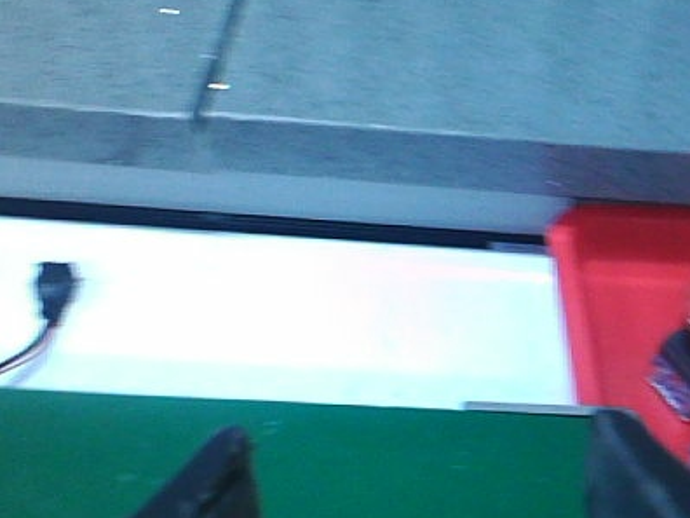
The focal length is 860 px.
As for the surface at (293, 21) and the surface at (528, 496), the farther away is the surface at (293, 21).
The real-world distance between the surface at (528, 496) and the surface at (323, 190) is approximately 244 millimeters.
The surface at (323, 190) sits 524 millimeters from the camera.
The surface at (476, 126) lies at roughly 475 millimeters from the camera.
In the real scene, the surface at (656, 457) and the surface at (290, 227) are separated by 462 millimeters, point to point.
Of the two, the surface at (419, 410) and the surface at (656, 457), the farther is the surface at (419, 410).
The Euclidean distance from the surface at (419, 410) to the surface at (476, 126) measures 179 millimeters.
